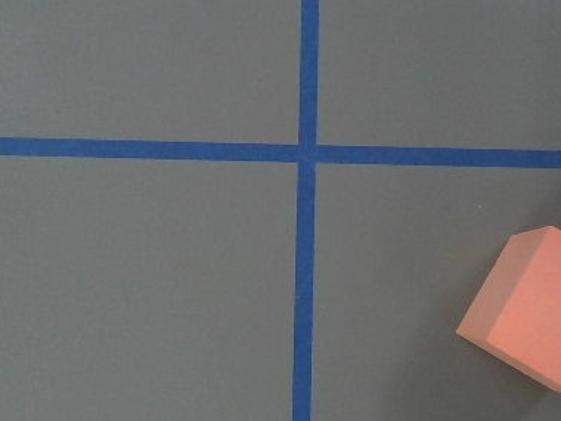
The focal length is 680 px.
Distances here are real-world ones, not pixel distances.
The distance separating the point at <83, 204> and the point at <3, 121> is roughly 0.064m.
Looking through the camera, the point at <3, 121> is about 0.387m away.
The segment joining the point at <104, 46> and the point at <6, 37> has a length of 0.054m.
